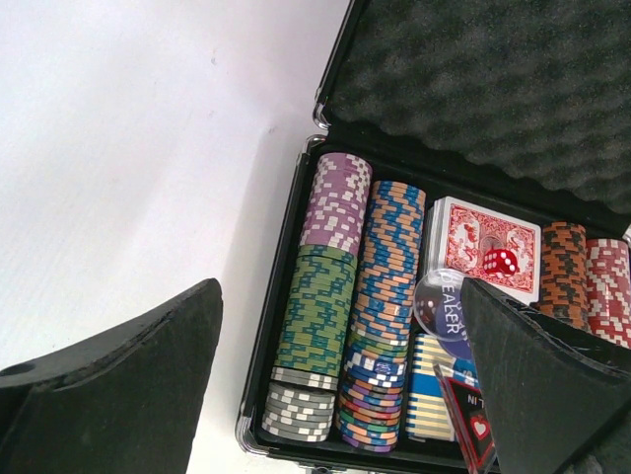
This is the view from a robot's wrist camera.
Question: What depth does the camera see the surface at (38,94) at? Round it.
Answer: That's 30 cm.

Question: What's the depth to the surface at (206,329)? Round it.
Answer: Close to 13 cm.

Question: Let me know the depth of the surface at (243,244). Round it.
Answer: 30 cm from the camera.

